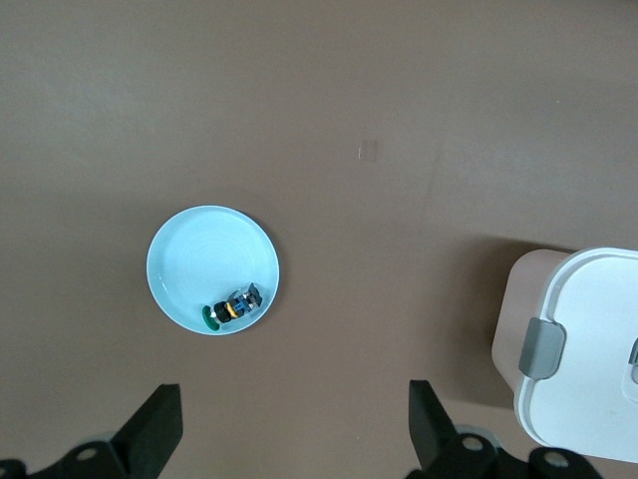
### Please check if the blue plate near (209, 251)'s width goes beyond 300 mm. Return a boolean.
False

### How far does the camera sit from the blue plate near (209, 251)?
21.7 in

